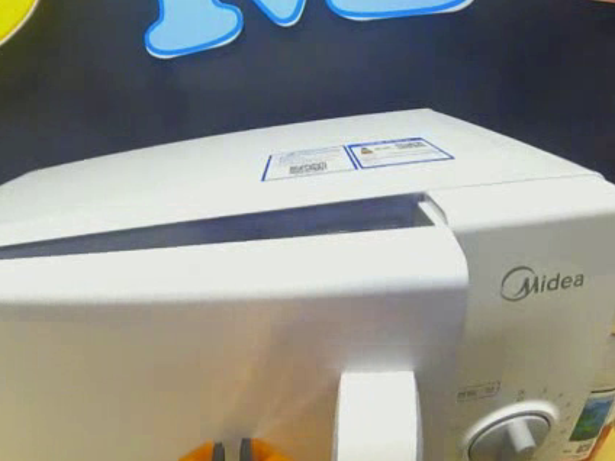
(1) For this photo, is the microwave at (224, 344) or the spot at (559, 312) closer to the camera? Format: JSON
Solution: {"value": "microwave at (224, 344)"}
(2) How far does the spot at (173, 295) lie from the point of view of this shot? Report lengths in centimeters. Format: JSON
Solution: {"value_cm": 11.8}
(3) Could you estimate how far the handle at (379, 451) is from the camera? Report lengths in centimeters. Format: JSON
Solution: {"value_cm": 10.7}
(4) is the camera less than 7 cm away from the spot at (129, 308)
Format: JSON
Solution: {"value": false}
